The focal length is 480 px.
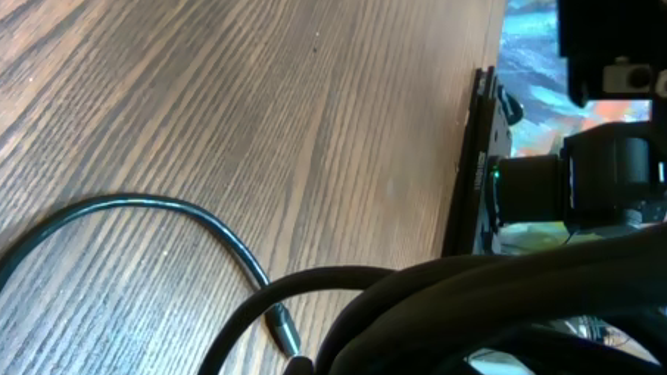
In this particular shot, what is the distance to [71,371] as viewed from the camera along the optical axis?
5.84 inches

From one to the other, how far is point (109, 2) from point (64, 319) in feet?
0.356

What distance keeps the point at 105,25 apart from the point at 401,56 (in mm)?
245

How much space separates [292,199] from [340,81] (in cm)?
8.8

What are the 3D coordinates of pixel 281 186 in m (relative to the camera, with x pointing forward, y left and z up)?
(0.242, 0.026, 0.000)

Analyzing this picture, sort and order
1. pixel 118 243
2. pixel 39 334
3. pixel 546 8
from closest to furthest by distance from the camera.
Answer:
pixel 39 334 < pixel 118 243 < pixel 546 8

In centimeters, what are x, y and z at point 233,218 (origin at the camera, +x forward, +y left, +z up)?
(21.3, 4.4, -1.4)

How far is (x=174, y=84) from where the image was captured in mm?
192

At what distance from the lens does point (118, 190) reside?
6.61 inches

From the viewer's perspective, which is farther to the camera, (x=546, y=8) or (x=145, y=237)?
(x=546, y=8)

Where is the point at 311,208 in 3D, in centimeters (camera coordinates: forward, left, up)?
(26.1, 1.2, -1.1)

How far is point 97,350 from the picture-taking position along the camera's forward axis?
0.512 ft

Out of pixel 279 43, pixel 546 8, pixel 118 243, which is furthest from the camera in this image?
pixel 546 8

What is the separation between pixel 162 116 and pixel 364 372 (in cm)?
14.3

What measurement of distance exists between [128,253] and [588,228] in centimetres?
33.7

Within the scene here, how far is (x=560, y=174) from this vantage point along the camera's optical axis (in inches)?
15.81

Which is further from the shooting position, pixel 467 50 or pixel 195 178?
pixel 467 50

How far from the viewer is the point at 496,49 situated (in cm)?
61.5

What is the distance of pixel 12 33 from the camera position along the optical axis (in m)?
0.144

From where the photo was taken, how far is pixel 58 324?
5.77 inches

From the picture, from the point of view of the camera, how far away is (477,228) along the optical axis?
420 millimetres

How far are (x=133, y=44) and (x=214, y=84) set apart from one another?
39 millimetres

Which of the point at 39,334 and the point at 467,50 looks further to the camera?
the point at 467,50
